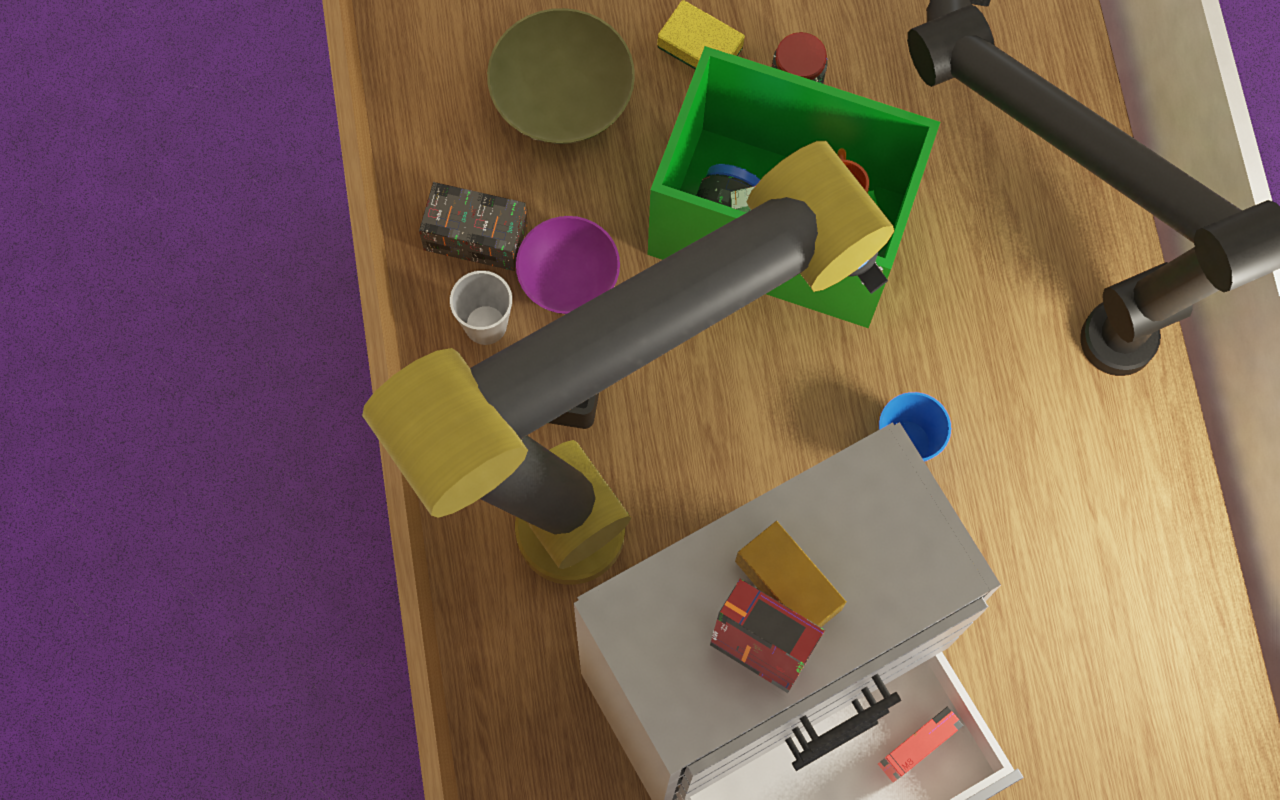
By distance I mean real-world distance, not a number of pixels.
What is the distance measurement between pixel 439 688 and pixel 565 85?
32.45 inches

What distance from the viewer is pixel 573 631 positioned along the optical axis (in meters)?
2.45

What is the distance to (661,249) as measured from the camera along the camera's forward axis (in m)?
2.55

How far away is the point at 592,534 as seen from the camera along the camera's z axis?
2286 mm

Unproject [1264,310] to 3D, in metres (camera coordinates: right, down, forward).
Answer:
(0.733, -0.105, 2.351)

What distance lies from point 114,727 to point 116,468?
1.447 feet

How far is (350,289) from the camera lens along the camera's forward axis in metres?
3.52

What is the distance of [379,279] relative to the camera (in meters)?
2.38

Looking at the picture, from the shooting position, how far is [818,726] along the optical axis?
2316 millimetres

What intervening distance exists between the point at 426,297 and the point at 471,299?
71 mm

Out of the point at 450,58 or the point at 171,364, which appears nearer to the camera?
the point at 450,58

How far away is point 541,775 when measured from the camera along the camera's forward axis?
2.40 meters

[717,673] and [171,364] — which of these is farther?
[171,364]

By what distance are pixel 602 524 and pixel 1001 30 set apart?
91.9cm

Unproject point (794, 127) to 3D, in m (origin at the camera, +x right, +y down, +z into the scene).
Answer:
(0.196, -0.345, 2.537)

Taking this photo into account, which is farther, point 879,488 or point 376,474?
point 376,474

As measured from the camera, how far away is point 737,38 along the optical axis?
2640 mm
